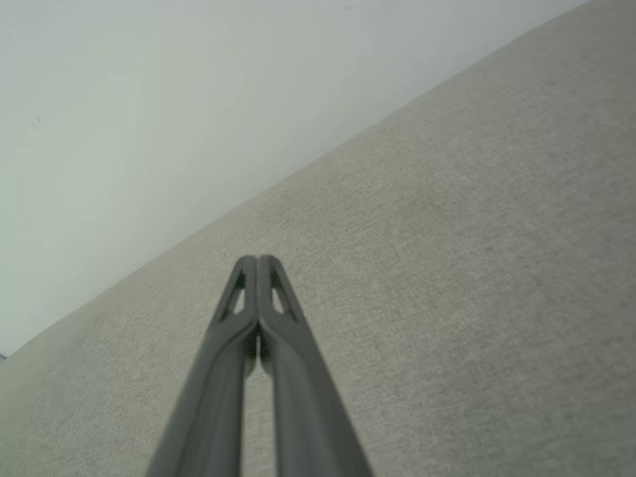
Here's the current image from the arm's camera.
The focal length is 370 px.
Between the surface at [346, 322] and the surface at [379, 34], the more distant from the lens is the surface at [379, 34].
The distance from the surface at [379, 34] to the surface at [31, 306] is 0.911 m.
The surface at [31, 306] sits 0.763 m from the camera.
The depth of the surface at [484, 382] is 0.175 m.
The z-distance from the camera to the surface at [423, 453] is 0.165 m.
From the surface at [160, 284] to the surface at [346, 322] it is 0.267 m.
